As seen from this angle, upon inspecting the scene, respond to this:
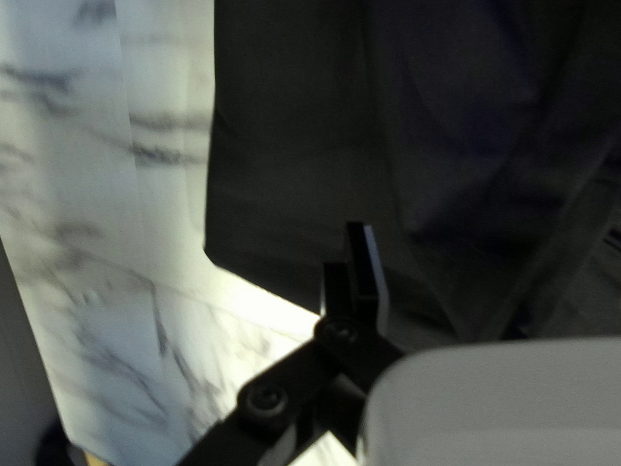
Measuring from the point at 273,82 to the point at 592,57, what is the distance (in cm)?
12.2

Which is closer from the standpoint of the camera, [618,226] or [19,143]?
[618,226]

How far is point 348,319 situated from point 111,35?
218 mm

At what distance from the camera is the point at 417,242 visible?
21.0 centimetres

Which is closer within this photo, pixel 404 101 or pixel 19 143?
pixel 404 101

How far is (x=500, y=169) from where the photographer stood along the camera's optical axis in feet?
0.610

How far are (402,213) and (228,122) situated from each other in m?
0.093

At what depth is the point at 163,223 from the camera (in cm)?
29.6

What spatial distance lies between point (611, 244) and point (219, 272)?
0.687 feet

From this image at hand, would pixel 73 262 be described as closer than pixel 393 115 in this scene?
No

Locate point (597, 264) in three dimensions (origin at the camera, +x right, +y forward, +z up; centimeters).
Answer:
(11.7, 19.1, -1.3)

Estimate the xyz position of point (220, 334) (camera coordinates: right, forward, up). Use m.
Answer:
(-0.064, 0.326, -0.072)

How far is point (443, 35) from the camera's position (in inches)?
6.83

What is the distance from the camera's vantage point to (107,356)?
15.98 inches

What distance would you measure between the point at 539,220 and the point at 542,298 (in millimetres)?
38

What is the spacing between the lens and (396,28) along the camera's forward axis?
0.179m

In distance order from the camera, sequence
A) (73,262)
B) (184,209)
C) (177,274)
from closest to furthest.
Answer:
(184,209)
(177,274)
(73,262)

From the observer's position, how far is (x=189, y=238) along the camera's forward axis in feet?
0.960

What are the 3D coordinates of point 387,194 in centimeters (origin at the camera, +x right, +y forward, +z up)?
(3.5, 21.1, 1.7)

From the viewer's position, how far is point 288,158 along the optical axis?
22.2 cm

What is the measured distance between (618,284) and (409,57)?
126 mm

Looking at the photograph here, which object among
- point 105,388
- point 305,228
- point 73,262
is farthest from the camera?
point 105,388

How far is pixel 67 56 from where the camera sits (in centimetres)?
26.4
